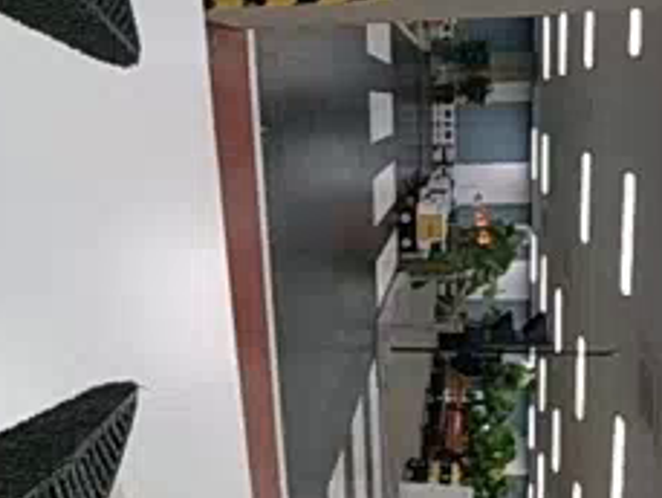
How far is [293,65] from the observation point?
3743 millimetres

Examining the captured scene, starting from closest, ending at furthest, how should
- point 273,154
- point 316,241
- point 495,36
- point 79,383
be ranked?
point 79,383, point 273,154, point 316,241, point 495,36

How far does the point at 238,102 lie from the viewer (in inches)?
114.89

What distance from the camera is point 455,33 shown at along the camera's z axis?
817.5cm

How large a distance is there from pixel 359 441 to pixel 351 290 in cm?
137.5

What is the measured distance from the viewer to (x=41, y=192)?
0.39 m

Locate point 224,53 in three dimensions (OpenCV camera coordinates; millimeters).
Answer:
(-459, -852, 2744)

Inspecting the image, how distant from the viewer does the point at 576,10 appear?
8.450 feet

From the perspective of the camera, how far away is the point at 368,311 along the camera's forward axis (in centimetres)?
609.7

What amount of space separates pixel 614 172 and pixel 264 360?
4813 millimetres

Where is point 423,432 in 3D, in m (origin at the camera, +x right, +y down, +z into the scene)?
(1.260, 2.459, 8.422)

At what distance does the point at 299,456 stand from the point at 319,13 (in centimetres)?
253.9

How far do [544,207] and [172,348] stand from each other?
287.91 inches

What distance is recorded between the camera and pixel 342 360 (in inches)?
195.10

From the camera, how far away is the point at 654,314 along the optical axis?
5.22 metres

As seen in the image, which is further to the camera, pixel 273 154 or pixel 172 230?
pixel 273 154

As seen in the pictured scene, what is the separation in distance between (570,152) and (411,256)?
232.7 centimetres

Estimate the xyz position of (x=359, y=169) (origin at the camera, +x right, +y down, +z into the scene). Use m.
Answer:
(0.277, -0.730, 5.706)

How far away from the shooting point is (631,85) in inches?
228.42

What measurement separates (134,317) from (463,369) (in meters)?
8.24

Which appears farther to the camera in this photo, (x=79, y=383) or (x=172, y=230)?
(x=172, y=230)

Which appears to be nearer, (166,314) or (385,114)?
(166,314)

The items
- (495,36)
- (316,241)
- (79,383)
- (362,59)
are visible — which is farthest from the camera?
(495,36)
